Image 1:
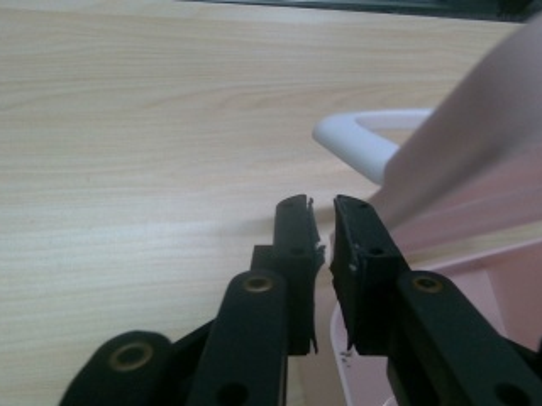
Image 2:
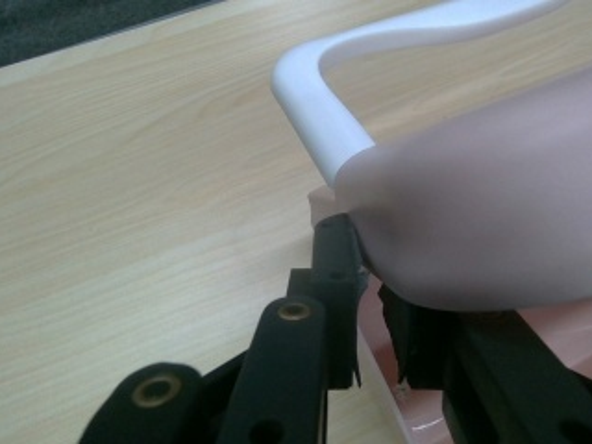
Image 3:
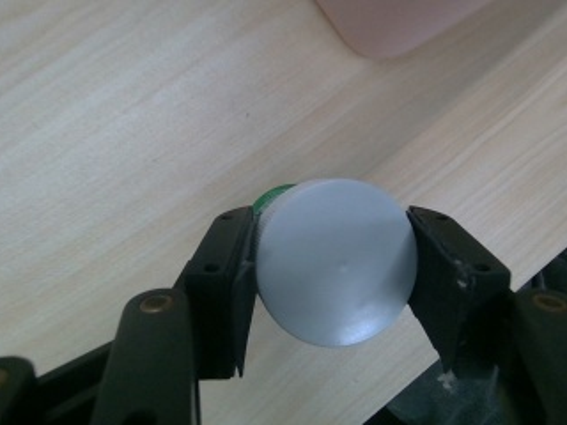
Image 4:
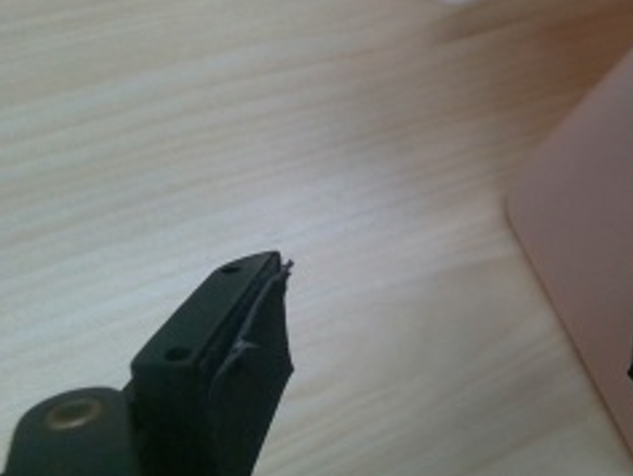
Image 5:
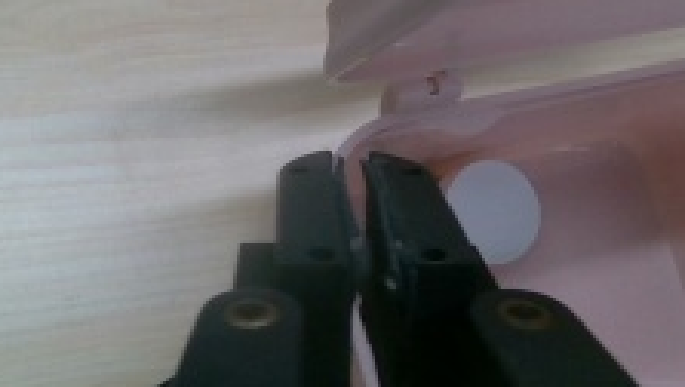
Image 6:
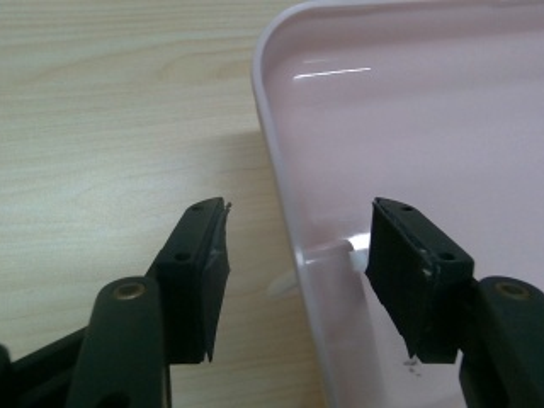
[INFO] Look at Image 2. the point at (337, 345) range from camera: 7.9 centimetres
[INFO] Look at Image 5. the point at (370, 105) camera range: 31.7 centimetres
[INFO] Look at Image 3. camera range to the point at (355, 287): 7.8 centimetres
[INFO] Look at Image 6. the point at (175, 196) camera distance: 19.8 centimetres
